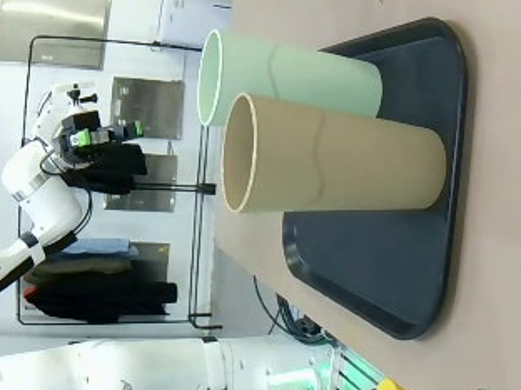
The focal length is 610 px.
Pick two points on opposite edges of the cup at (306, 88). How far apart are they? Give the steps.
Physical span ≈ 16.9 cm
Edge pixels: (199, 75), (379, 98)
Span in pixels = √((379 - 199)² + (98 - 75)²) = 181 px
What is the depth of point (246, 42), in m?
0.496
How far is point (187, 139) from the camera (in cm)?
427.7
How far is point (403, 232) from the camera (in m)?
0.510
